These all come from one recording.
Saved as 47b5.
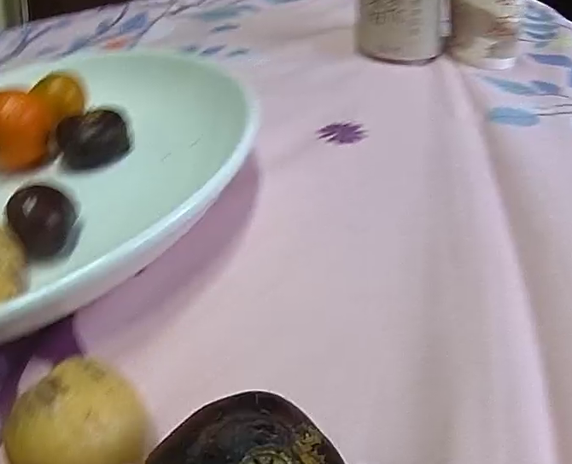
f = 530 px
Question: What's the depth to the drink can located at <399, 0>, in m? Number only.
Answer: 0.346

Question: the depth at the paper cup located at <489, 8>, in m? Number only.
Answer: 0.346

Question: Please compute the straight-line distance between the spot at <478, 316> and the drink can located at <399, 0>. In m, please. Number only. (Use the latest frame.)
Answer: 0.260

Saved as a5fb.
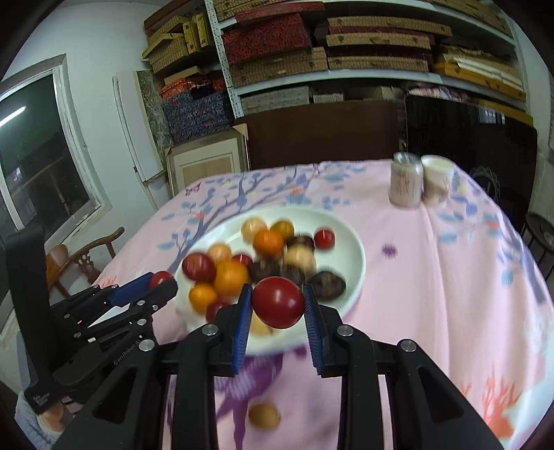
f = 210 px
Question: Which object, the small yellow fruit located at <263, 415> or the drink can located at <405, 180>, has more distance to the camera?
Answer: drink can

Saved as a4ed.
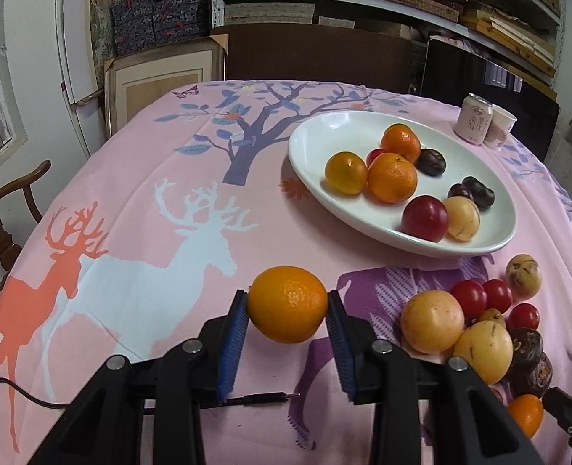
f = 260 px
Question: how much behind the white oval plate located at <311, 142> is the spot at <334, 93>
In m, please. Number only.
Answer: 0.190

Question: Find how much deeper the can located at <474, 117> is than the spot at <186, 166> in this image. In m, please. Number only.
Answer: 0.083

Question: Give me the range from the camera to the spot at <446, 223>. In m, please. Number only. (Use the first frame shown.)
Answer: 0.219

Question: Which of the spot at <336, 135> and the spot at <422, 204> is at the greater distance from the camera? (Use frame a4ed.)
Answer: spot at <336, 135>

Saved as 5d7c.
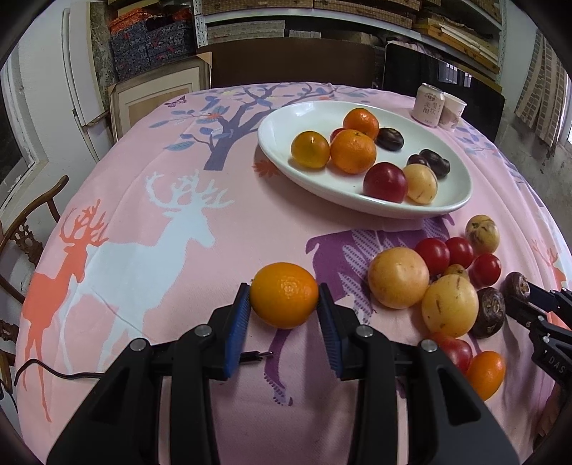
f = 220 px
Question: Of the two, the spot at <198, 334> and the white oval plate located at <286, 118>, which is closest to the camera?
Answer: spot at <198, 334>

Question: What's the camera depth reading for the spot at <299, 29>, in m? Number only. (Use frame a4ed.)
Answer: 0.840

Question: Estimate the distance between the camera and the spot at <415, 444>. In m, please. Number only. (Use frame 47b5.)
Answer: 0.138

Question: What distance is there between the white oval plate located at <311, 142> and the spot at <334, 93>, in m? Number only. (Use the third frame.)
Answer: 0.270

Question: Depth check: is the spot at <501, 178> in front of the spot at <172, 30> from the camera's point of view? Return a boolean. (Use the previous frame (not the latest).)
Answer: True

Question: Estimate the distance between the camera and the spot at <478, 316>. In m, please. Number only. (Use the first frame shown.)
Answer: 0.176

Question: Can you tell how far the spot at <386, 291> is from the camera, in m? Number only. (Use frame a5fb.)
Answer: 0.229

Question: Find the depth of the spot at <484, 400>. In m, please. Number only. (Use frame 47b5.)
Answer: 0.147

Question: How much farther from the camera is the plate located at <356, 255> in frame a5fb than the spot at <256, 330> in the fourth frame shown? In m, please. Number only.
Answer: 0.123

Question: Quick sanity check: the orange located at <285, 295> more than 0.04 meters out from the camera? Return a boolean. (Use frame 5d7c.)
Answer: True

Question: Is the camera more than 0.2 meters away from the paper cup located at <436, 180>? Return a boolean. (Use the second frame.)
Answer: True

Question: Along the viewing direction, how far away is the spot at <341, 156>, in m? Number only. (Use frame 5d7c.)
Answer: 0.192

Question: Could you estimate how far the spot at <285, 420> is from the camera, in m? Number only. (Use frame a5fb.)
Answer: 0.141

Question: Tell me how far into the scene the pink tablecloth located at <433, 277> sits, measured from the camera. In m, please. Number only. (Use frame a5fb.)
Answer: 0.220

